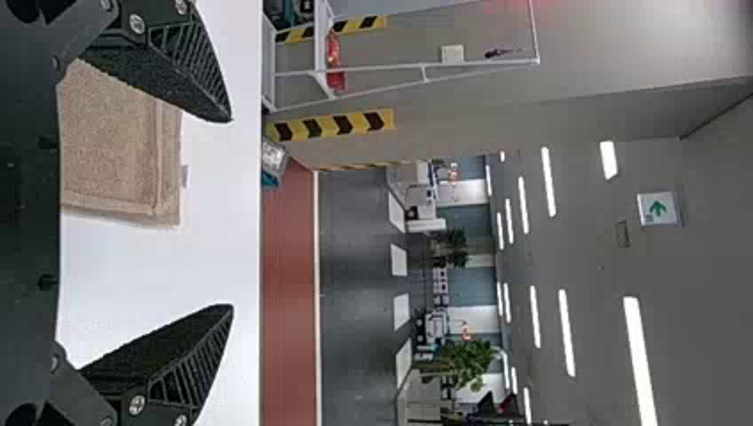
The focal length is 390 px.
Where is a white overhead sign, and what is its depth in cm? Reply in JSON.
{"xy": [657, 206], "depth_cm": 271.1}
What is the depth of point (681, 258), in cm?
275.7
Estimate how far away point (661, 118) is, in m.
2.309
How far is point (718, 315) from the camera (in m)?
2.412
